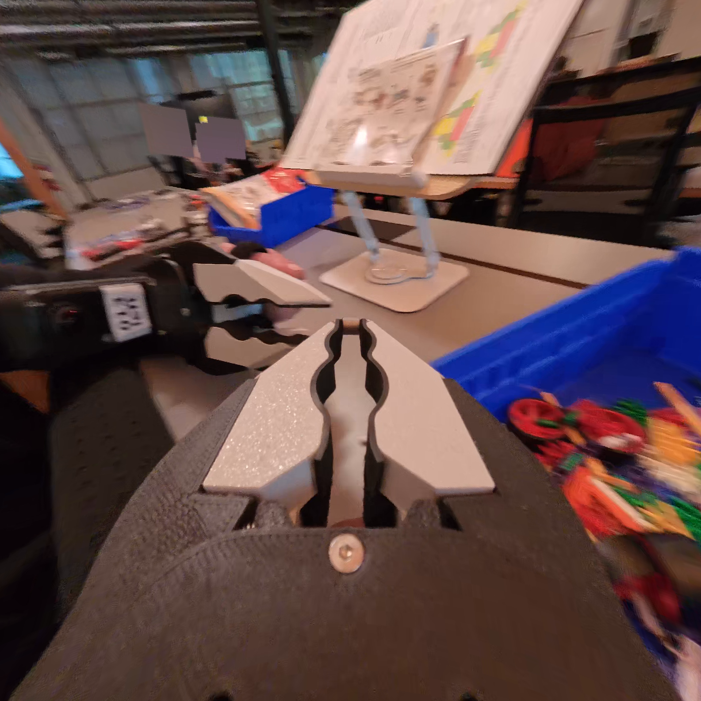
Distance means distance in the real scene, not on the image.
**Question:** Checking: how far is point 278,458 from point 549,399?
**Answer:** The distance is about 10.8 inches.

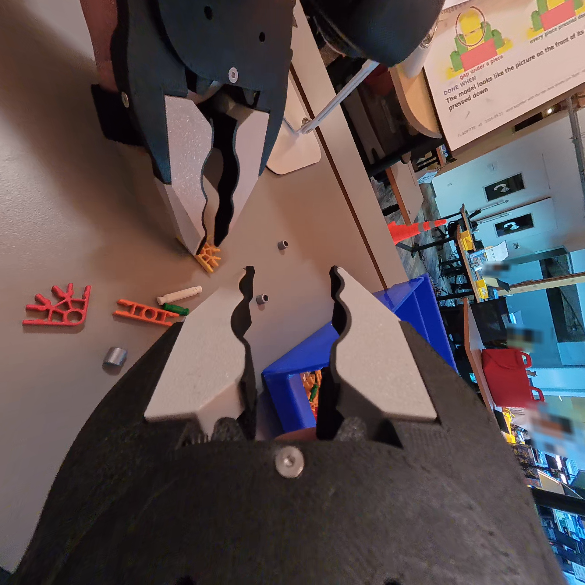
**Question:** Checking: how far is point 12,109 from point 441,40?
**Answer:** The distance is about 12.6 inches.

